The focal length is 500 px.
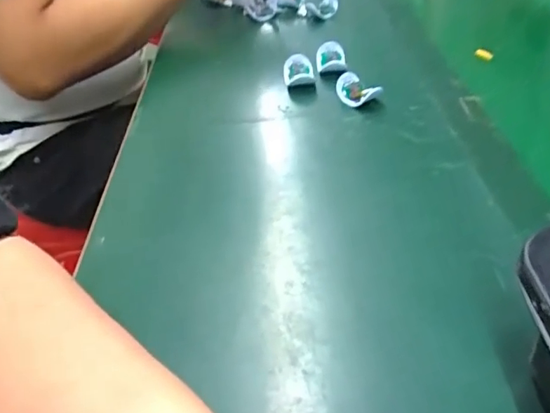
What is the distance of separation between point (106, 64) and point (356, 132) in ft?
1.065

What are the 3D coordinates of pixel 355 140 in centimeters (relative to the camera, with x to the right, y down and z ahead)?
(7.1, -5.8, 44.1)

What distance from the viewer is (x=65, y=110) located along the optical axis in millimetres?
720

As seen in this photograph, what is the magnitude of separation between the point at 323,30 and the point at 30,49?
36.4 centimetres

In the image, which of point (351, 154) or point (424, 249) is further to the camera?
point (351, 154)

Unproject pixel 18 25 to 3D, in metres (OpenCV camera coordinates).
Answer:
(-0.251, -0.177, 0.491)

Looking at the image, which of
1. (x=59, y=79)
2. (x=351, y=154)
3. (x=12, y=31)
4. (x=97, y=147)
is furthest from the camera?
(x=97, y=147)

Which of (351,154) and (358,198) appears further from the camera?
(351,154)

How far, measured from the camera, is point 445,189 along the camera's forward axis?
14.91 inches

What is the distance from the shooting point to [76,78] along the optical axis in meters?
0.575

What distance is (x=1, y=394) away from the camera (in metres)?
0.188

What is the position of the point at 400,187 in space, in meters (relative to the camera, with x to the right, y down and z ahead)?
(0.097, -0.015, 0.387)

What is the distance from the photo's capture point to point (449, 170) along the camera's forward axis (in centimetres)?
39.3

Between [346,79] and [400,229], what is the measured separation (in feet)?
0.649

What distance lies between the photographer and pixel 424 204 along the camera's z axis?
0.373 metres

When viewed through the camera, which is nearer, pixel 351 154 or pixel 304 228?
pixel 304 228

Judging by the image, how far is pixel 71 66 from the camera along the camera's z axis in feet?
1.798

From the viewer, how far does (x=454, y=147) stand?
413 mm

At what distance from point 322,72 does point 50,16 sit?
11.16 inches

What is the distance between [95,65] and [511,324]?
0.498 metres

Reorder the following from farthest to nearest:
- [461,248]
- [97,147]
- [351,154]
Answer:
[97,147] → [351,154] → [461,248]

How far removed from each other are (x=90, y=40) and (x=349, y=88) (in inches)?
11.07

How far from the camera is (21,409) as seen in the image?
178 millimetres
